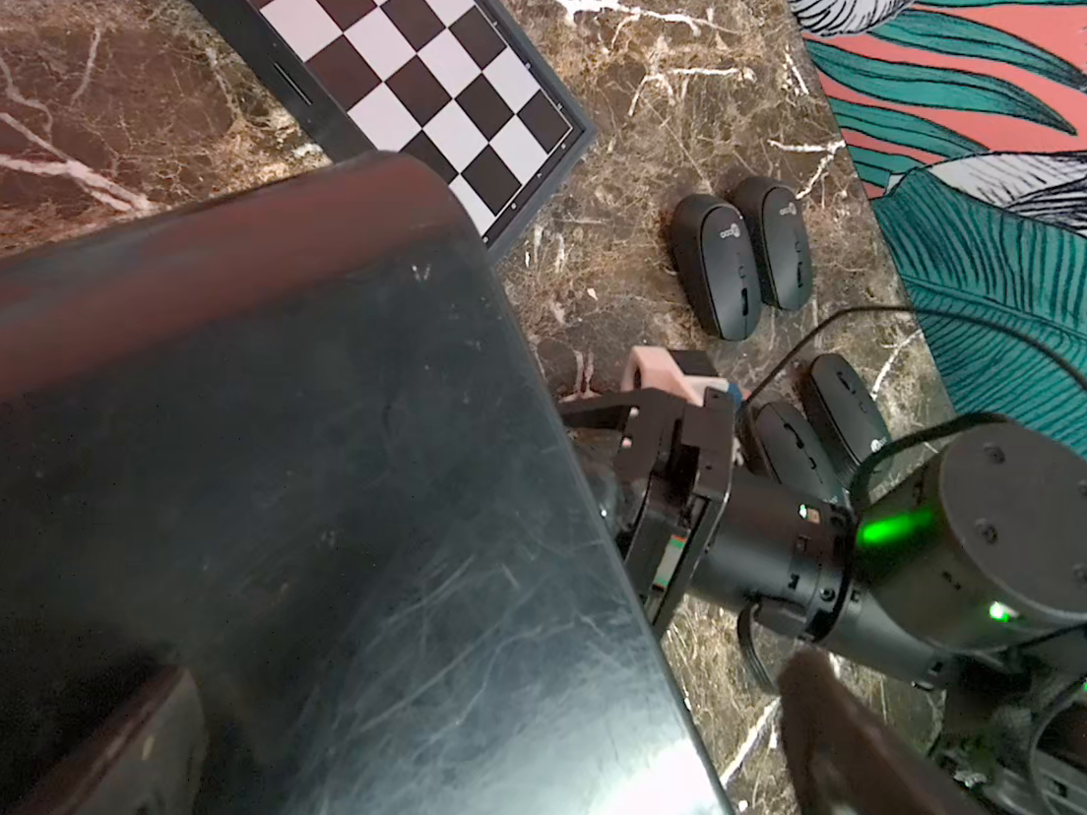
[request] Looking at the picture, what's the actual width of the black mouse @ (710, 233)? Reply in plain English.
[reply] Roughly 0.052m.
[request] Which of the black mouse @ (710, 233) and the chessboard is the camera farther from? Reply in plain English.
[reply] The black mouse is the farther one.
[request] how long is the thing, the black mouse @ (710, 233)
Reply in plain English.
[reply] Roughly 0.095m at its longest.
